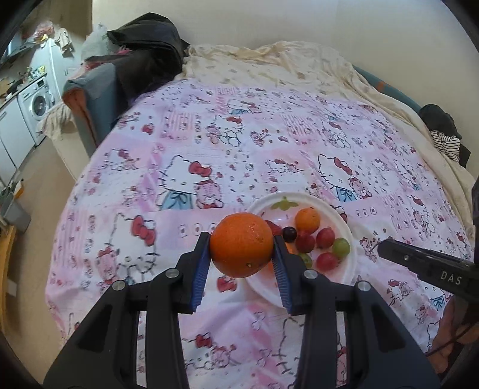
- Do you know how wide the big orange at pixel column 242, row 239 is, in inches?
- 1.5 inches.
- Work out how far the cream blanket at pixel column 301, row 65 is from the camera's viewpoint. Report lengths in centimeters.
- 101.0 centimeters.
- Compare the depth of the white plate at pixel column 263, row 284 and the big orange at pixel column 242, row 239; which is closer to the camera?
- The big orange.
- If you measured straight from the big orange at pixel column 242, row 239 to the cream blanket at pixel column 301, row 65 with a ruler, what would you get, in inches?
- 53.3 inches.
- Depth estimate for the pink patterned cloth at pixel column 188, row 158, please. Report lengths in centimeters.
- 35.0 centimeters.
